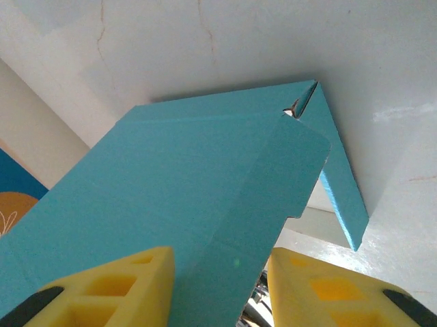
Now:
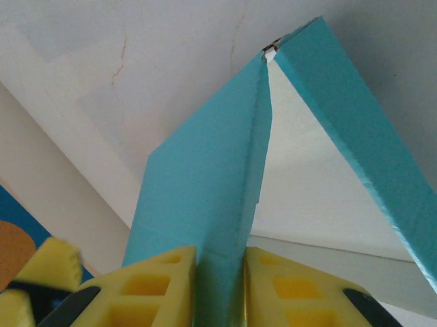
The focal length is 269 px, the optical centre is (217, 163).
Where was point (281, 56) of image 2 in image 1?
moved
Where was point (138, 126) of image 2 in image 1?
[128, 91]
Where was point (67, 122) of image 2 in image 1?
[66, 94]
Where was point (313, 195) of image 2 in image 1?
hidden
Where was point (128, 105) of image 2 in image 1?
[116, 71]
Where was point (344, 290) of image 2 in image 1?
on the gripper
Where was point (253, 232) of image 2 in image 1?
hidden
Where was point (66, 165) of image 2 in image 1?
[73, 139]
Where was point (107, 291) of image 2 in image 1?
on the gripper
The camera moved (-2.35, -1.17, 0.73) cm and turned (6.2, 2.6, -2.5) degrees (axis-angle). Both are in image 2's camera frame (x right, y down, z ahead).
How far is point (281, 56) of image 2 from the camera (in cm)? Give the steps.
Match in image 1: it moved, so can't triangulate
Estimated depth ≈ 8.2 cm
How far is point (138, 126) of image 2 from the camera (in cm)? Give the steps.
Match in image 1: (128, 91)
Lens distortion: small
Without the rotation = (128, 91) rotated by (-6.2, -2.6, 2.5) degrees = (119, 117)
Parallax in x = 119 − 138 = -19 px
Pixels from centre = 119 − 217 = -98 px
Depth = (focal length × move right − pixels from centre × move ahead) / parallax = (269 × (-2.35) − (-98) × 0.73) / (-19) = (-632.15 − (-71.54)) / (-19) = -560.61 / (-19) = 29.5 cm
